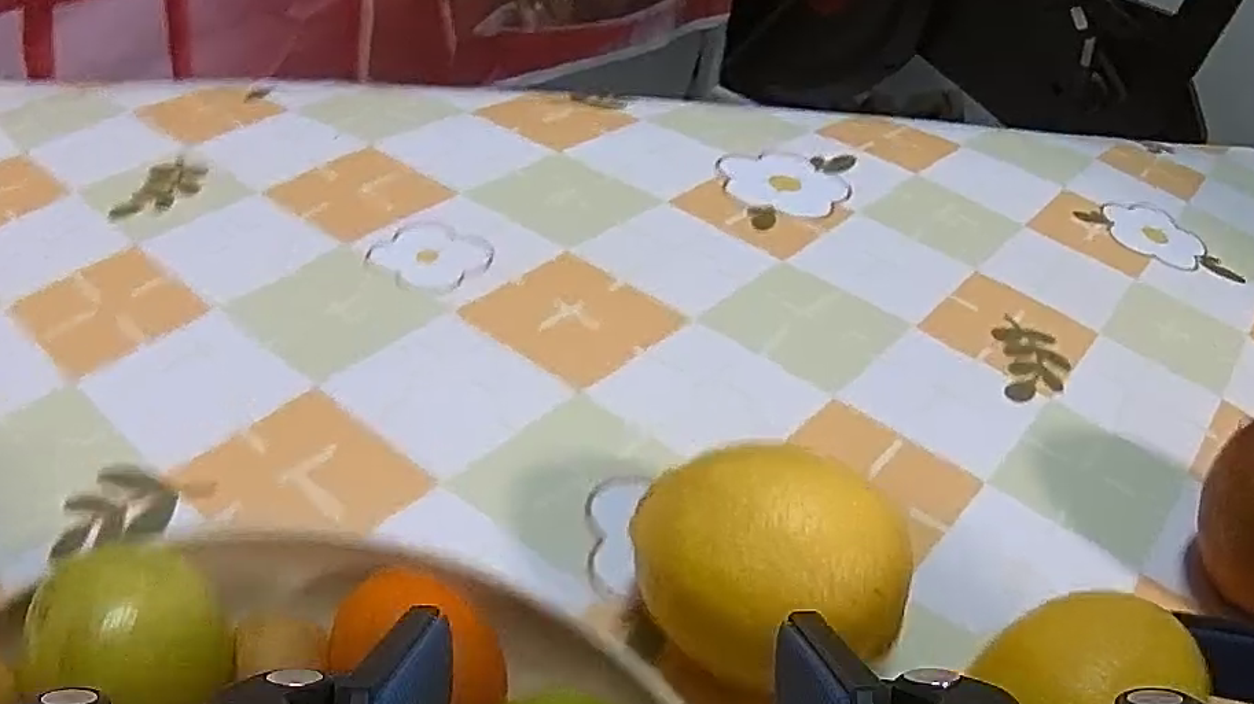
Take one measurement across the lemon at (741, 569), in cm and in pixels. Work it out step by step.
Real span ≈ 6.1 cm
Opposite edges: (641, 597), (905, 525)
Span in pixels = √((905 - 641)² + (597 - 525)²) = 274 px
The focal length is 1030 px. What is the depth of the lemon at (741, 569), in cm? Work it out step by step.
Depth = focal length × real span / span in pixels = 1030 × 6.1 / 274 = 22.9 cm
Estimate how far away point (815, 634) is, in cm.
13.7
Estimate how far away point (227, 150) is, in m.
0.406
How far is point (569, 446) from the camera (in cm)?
29.3
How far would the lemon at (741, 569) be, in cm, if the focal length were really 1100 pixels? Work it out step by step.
Depth = focal length × real span / span in pixels = 1100 × 6.1 / 274 = 24.5 cm
